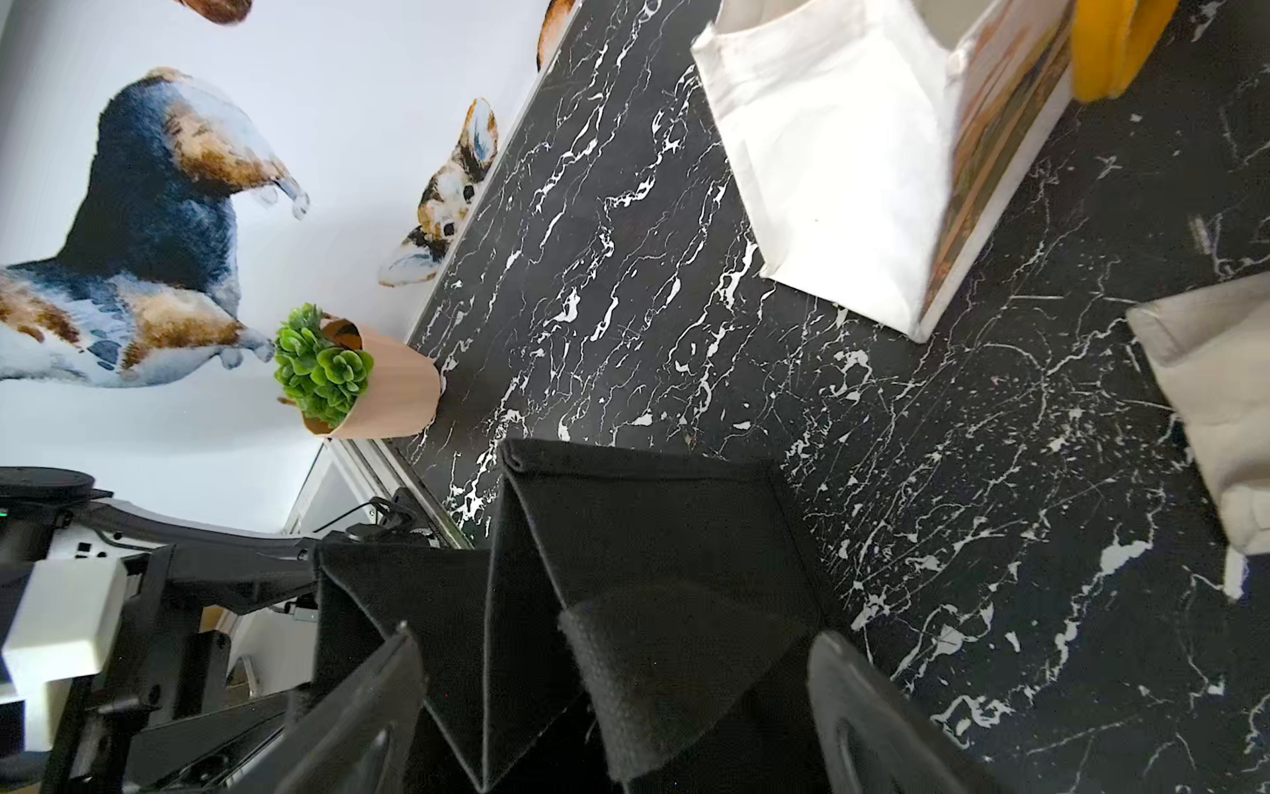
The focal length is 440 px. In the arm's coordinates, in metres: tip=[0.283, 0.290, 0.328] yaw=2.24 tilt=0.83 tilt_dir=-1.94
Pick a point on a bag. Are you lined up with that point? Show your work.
Bag: pixel (888, 108)
Spot straight below the gripper: (801, 553)
Gap right in the picture: about 0.074 m
Gap up in the picture: about 0.189 m
Picture right, in the arm's axes = (cos(yaw), sin(yaw)) = (cos(2.24), sin(2.24)) = (-0.620, 0.784)
Picture up, in the arm's axes = (-sin(yaw), cos(yaw)) = (-0.784, -0.620)
Move = gap right * picture right + gap up * picture up = 0.074 * (-0.620, 0.784) + 0.189 * (-0.784, -0.620) = (-0.194, -0.059) m
Goal = tip + move = (0.283, 0.290) + (-0.194, -0.059) = (0.089, 0.231) m
Length of the move = sqrt((-0.194)^2 + (-0.059)^2) = 0.203 m
Lined up (within 0.02 m)? 0.203 >= 0.02, so no
